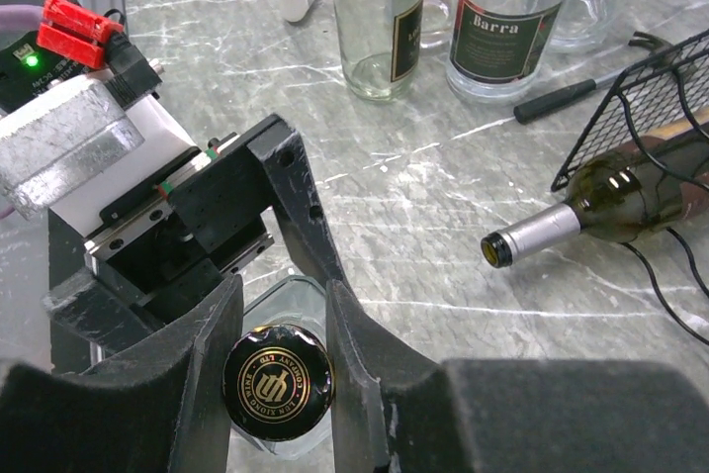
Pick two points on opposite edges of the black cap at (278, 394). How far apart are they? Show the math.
Real size: about 2.8 cm
Opposite edges: (278, 325), (278, 440)
Apparent size = 440 - 325 = 115 px
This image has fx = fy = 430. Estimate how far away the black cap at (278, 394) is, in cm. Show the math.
Distance = focal length * real size / apparent size = 430 * 2.8 / 115 = 10.5 cm
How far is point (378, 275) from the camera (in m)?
0.399
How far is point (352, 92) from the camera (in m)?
0.490
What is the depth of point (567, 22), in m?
0.470
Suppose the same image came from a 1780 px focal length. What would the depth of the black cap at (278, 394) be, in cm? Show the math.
Distance = focal length * real size / apparent size = 1780 * 2.8 / 115 = 43.3 cm
